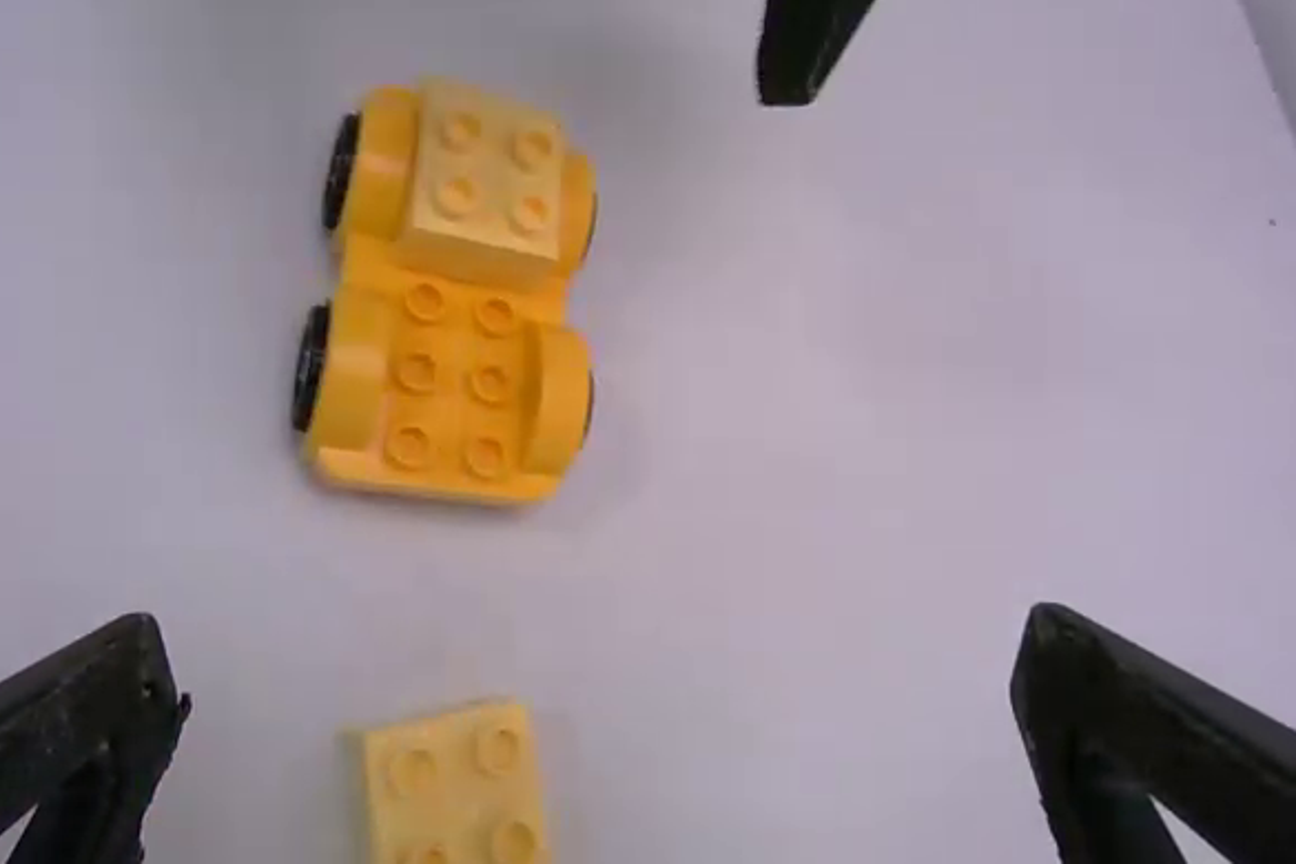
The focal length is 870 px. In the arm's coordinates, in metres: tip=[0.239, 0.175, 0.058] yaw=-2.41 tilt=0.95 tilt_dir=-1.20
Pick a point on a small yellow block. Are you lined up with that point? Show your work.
Small yellow block: at (450, 776)
Where the gripper would land if lowered vertically: (388, 689)
Gap right in the picture ≈ 0.009 m
Gap up in the picture ≈ -0.016 m
Picture right, in the arm's axes = (cos(yaw), sin(yaw)) = (cos(-2.41), sin(-2.41)) = (-0.744, -0.668)
Picture up, in the arm's axes = (-sin(yaw), cos(yaw)) = (0.668, -0.744)
Move = gap right × picture right + gap up × picture up = 0.009 × (-0.744, -0.668) + (-0.016) × (0.668, -0.744) = (-0.017, 0.006) m
New position = tip + move = (0.239, 0.175) + (-0.017, 0.006) = (0.222, 0.181) m
Length of the move = √((-0.017)² + 0.006²) = 0.018 m
Lined up (within 0.02 m)? 0.018 < 0.02, so yes
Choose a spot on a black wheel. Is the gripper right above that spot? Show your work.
Black wheel: at (317, 322)
Where the gripper would land if lowered vertically: (388, 689)
Gap right in the picture ≈ -0.026 m
Gap up in the picture ≈ 0.067 m
Picture right, in the arm's axes = (cos(yaw), sin(yaw)) = (cos(-2.41), sin(-2.41)) = (-0.744, -0.668)
Picture up, in the arm's axes = (-sin(yaw), cos(yaw)) = (0.668, -0.744)
Move = gap right × picture right + gap up × picture up = -0.026 × (-0.744, -0.668) + 0.067 × (0.668, -0.744) = (0.064, -0.032) m
New position = tip + move = (0.239, 0.175) + (0.064, -0.032) = (0.303, 0.143) m
Length of the move = √(0.064² + (-0.032)²) = 0.072 m
Lined up (within 0.02 m)? 0.072 ≥ 0.02, so no
